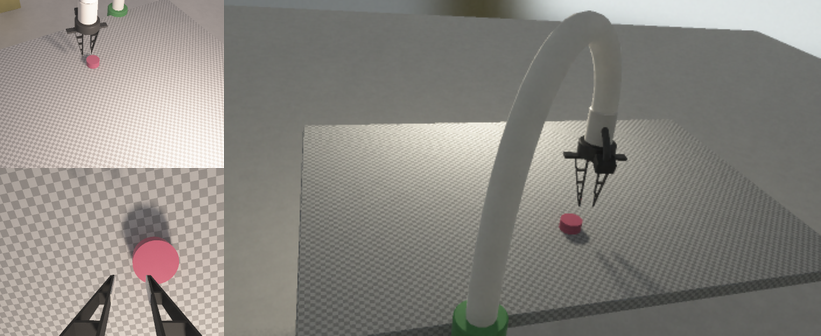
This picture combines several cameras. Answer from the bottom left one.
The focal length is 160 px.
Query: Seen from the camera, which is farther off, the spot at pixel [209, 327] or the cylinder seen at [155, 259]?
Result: spot at pixel [209, 327]
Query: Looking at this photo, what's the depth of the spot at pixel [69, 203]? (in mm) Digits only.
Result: 175
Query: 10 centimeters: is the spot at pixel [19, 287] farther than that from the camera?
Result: Yes
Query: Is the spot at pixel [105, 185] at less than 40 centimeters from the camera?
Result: Yes
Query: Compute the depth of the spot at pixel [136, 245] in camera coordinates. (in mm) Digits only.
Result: 175
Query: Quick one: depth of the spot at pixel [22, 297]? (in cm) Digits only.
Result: 21
